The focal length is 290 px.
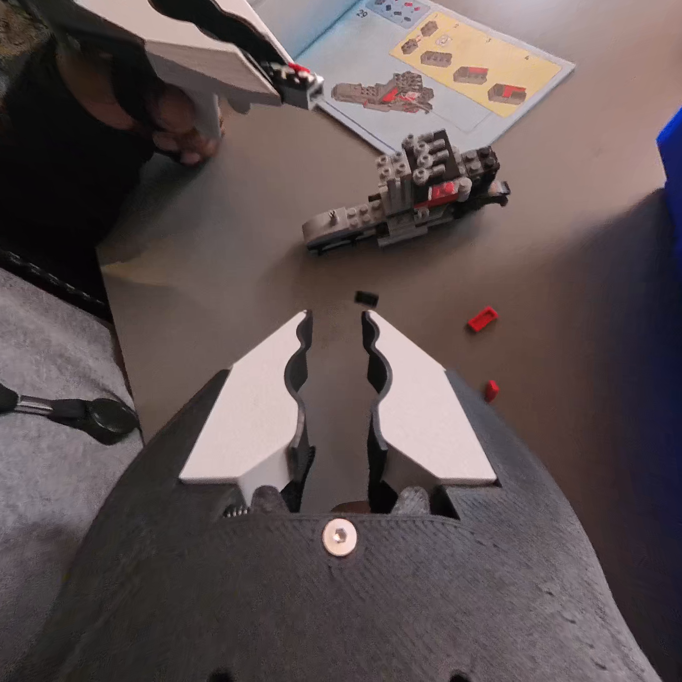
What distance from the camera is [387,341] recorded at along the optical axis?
11.1cm

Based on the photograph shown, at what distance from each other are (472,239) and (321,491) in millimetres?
182

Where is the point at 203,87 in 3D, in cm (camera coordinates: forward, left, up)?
(14.8, 7.2, 13.2)

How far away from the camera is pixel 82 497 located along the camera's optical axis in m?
0.158

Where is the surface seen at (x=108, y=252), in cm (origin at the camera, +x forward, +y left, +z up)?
(25.9, 21.0, 8.0)

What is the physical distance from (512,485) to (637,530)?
0.133 meters

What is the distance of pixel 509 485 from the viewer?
6.4 cm

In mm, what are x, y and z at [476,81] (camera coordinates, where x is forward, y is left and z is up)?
(210, -99, 191)

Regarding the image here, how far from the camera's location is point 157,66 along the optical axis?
143 mm

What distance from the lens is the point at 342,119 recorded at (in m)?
0.230

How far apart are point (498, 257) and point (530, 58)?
6.18 inches

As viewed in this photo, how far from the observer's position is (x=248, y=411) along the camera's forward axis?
0.260ft

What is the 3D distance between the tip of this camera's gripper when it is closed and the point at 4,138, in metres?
0.284

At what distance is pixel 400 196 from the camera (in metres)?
0.172

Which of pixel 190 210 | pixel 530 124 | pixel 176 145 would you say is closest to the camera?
pixel 530 124

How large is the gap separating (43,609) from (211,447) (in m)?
0.148

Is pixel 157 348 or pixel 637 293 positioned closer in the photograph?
pixel 637 293

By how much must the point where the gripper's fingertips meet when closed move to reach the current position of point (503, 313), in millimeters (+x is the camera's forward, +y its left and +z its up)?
(16, -97, 2)

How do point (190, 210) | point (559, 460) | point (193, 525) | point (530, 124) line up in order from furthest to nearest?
point (190, 210) > point (530, 124) > point (559, 460) > point (193, 525)

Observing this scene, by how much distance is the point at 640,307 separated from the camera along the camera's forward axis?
0.153m

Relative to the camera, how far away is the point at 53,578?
13.3cm

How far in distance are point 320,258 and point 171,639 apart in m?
0.196

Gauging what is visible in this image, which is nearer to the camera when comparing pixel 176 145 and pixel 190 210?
pixel 176 145

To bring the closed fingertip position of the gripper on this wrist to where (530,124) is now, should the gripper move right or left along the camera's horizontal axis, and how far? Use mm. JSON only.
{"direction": "right", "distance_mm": 129}

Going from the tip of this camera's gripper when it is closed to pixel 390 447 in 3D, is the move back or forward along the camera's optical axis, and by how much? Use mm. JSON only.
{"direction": "back", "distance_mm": 83}

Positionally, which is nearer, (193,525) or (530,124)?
(193,525)

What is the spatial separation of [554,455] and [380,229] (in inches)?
6.34
